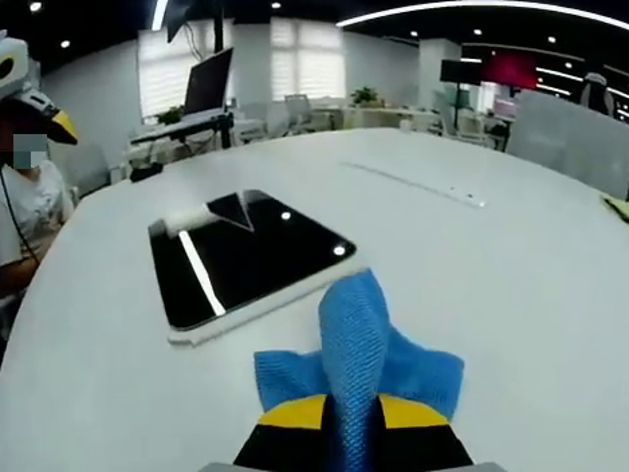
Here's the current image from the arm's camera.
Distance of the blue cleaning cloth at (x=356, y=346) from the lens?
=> Looking through the camera, the blue cleaning cloth at (x=356, y=346) is about 11.1 cm away.
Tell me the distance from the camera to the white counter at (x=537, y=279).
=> The distance from the camera to the white counter at (x=537, y=279) is 18.4 cm.
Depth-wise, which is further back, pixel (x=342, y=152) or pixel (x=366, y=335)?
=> Between pixel (x=342, y=152) and pixel (x=366, y=335), the object deeper in the scene is pixel (x=342, y=152).
